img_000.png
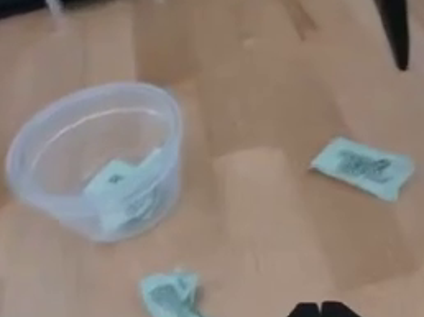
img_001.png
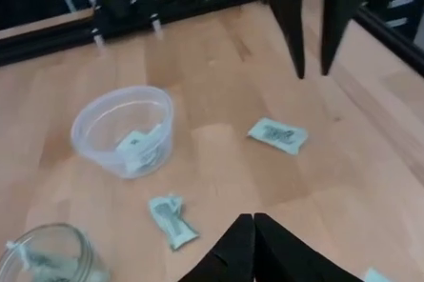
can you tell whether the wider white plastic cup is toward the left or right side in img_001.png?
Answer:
left
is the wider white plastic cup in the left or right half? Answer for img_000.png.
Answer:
left
